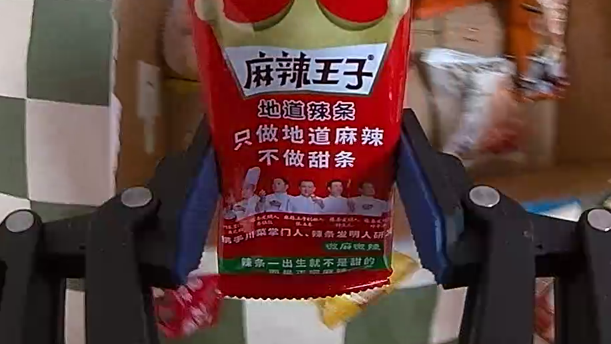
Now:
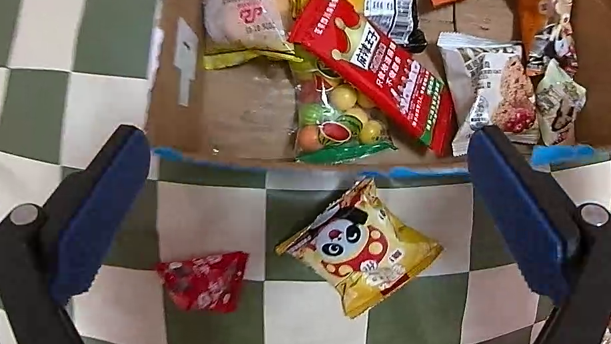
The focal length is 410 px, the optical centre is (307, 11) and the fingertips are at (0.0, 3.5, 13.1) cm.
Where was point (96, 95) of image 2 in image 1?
[55, 126]
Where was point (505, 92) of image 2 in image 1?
[493, 115]
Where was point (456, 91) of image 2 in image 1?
[440, 108]
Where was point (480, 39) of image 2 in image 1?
[469, 55]
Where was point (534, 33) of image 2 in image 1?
[526, 52]
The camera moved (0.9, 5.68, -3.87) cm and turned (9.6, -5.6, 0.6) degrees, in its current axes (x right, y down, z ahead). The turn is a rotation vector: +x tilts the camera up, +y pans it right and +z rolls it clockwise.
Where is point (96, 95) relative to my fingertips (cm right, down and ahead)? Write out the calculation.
In image 1: (55, 126)
Lens distortion: too large to triangulate
Estimated depth ≈ 27.9 cm
Right of the camera ≈ -16.1 cm
Down from the camera ≈ 6.3 cm
From the fingertips = (right, down, depth) - fingertips = (-16.1, 6.3, 27.9) - (0.0, 3.5, 13.1) = (-16.1, 2.8, 14.8) cm
Between the fingers? no
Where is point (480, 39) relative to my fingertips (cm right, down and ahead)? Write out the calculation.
In image 1: (469, 55)
Lens distortion: small
Corrected for the turn = (469, 55) rotated by (-9.6, 5.6, -0.6) degrees = (525, 128)
Shift in y = 128 - 39 = 89 px
Pixels from centre = 128 - 11 = 117 px
Depth = (focal length * move down - pixels from centre * move ahead) / shift = (410 * 5.68 - 117 * (-3.87)) / 89 = (2328.8 - (-452.79)) / 89 = 2781.59 / 89 = 31.3 cm
Right of the camera ≈ 14.0 cm
Down from the camera ≈ 2.3 cm
From the fingertips = (right, down, depth) - fingertips = (14.0, 2.3, 31.3) - (0.0, 3.5, 13.1) = (14.0, -1.2, 18.2) cm
Between the fingers? no
